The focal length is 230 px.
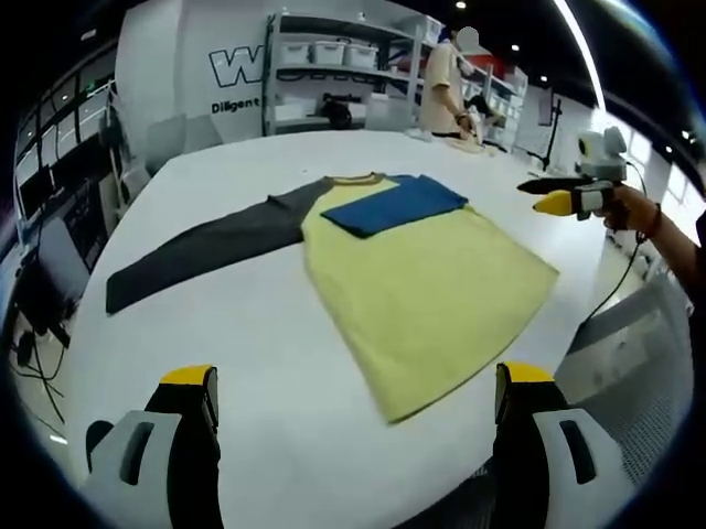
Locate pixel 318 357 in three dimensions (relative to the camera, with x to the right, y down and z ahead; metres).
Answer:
(-0.033, 0.077, 0.181)

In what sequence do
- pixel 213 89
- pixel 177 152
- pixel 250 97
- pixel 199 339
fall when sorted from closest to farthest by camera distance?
1. pixel 199 339
2. pixel 177 152
3. pixel 213 89
4. pixel 250 97

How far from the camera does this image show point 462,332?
0.687 feet

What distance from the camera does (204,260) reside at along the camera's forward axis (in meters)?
0.253

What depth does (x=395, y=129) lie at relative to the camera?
2191mm

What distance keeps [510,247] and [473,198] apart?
0.193 metres

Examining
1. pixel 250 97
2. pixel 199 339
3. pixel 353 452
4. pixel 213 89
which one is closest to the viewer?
pixel 353 452

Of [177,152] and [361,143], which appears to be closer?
[361,143]

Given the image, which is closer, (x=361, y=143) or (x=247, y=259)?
(x=247, y=259)

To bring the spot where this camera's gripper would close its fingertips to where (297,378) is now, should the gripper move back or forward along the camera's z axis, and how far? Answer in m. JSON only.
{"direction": "forward", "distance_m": 0.041}

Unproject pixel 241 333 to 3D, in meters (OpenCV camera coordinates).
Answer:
(-0.107, 0.063, 0.189)

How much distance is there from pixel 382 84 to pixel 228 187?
296.9 cm

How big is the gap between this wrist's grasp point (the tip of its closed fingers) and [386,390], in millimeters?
66

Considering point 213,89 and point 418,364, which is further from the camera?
point 213,89

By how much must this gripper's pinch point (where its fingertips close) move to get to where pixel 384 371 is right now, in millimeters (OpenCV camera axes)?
(24, 37, 51)

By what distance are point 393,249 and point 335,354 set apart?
0.532 ft

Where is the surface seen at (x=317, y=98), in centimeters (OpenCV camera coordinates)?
(-47.6, -191.9, 219.1)

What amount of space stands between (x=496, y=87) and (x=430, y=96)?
3.053m

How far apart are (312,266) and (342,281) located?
0.040 meters

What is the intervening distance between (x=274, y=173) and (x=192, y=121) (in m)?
1.702

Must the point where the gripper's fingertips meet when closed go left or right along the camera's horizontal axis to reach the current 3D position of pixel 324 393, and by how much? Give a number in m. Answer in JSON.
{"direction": "left", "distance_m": 0.023}

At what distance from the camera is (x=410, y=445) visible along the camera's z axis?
0.419ft

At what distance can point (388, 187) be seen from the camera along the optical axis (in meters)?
0.454

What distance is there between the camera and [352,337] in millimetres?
198

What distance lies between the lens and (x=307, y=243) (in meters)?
0.291

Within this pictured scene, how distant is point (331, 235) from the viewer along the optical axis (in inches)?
12.22

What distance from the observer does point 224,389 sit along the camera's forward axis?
0.477ft
